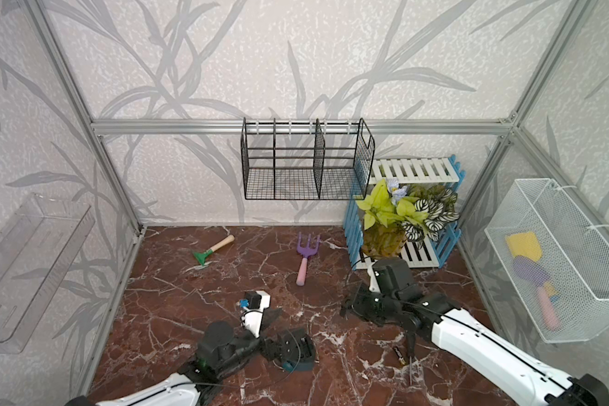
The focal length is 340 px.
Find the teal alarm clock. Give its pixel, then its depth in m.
(295, 356), 0.874 m
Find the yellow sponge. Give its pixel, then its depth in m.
(519, 242), 0.872 m
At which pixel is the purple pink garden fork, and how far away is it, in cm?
(305, 251), 115.5 cm
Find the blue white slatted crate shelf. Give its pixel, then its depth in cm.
(420, 171), 99.0 cm
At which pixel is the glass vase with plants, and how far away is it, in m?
(393, 212), 0.939 m
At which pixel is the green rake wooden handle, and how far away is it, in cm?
(203, 256), 114.3 cm
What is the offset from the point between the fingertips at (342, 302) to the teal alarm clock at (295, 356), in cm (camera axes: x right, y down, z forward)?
-11.4, 14.5, 4.0
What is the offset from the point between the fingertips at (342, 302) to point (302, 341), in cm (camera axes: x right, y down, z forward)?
-9.6, 11.2, 6.1
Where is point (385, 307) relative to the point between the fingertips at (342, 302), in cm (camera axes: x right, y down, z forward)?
5.9, -1.3, -15.6
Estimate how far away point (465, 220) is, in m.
1.223
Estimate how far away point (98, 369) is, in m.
0.899
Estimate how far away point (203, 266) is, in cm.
111.7
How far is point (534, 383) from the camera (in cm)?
44.4
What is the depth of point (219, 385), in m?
0.651
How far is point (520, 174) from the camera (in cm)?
96.6
